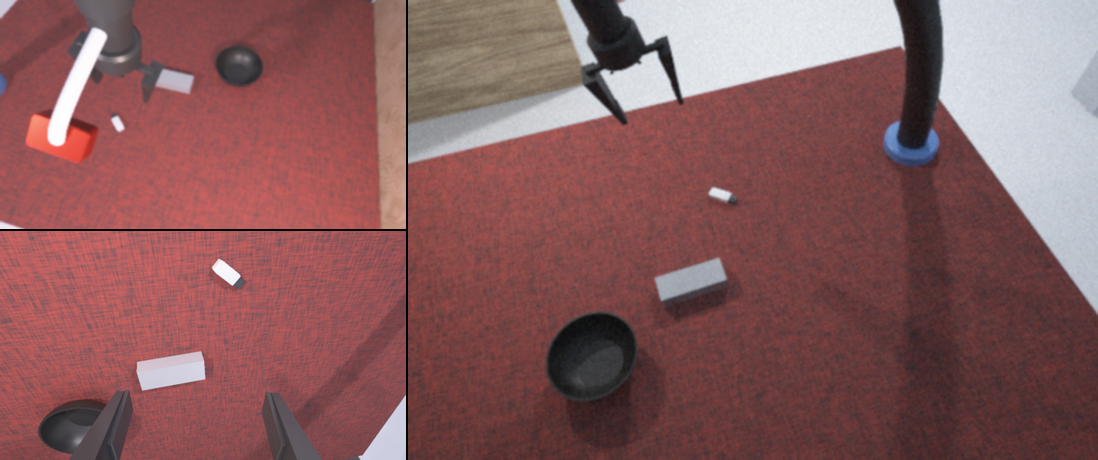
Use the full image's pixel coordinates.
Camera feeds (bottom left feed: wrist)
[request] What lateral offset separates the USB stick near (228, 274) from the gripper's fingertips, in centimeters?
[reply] Right by 3.5 cm.
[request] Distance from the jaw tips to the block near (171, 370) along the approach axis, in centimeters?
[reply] About 18.2 cm.
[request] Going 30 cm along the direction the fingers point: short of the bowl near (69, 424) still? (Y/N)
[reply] N.
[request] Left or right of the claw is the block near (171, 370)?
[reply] Left.
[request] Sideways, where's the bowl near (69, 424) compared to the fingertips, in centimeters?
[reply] Left by 21.9 cm.
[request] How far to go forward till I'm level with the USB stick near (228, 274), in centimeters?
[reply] About 20.6 cm.
